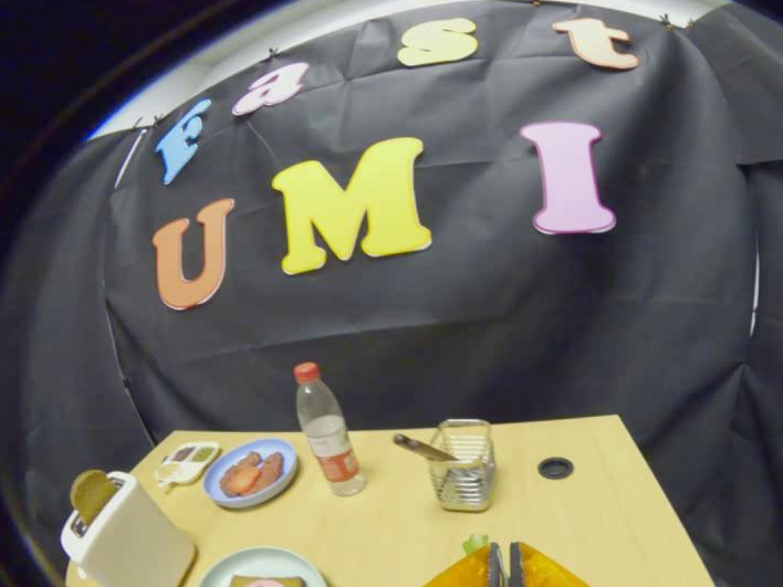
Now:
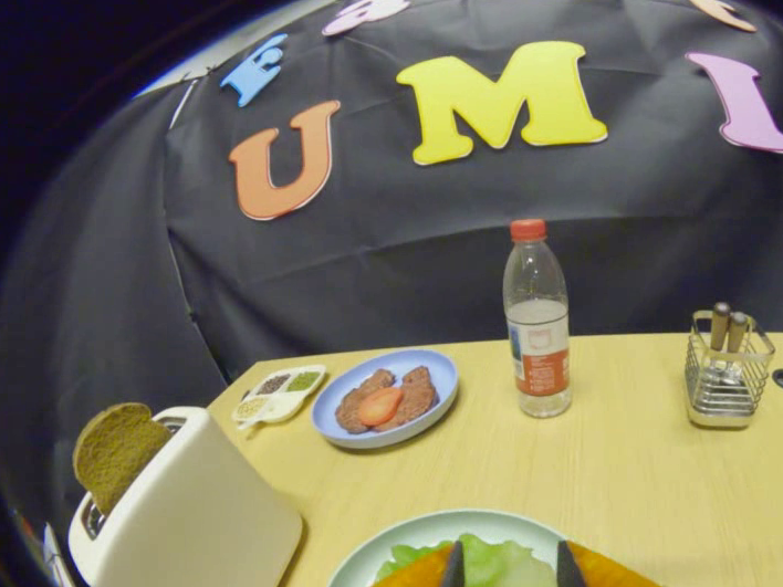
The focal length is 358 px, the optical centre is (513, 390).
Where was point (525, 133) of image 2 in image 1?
[365, 244]
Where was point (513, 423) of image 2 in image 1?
[324, 498]
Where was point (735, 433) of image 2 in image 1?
[473, 515]
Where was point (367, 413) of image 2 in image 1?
[237, 484]
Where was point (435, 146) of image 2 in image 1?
[297, 257]
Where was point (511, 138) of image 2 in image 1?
[354, 250]
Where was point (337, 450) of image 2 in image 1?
[218, 507]
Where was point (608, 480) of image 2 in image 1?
[363, 544]
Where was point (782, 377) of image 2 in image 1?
[552, 464]
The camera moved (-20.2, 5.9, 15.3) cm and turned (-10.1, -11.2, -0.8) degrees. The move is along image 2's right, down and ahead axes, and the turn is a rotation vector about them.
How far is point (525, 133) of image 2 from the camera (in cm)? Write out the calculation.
Same point in image 1: (365, 244)
Lens distortion: too large to triangulate
Depth by eye ~ 46.8 cm
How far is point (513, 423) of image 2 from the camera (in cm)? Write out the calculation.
Same point in image 1: (324, 498)
Lens distortion: too large to triangulate
Depth by eye ~ 40.2 cm
